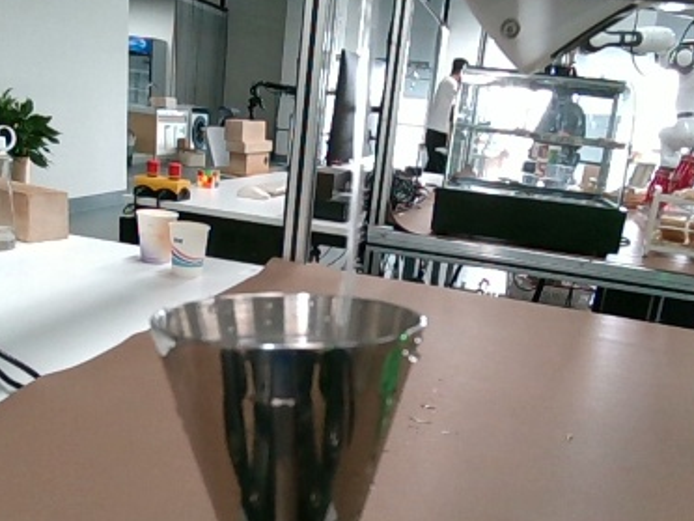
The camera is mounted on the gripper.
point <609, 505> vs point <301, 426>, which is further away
As for point <609, 505> and point <301, 426>, the farther away is point <609, 505>.
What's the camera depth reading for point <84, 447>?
Measured from the camera, point <84, 447> is 58.4 centimetres away.
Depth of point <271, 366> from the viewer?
The camera is separated from point <271, 366> by 10.2 centimetres.
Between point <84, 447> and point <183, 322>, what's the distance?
Point <84, 447> and point <183, 322> sit about 51.6 centimetres from each other.
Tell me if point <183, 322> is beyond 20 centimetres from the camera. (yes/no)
no
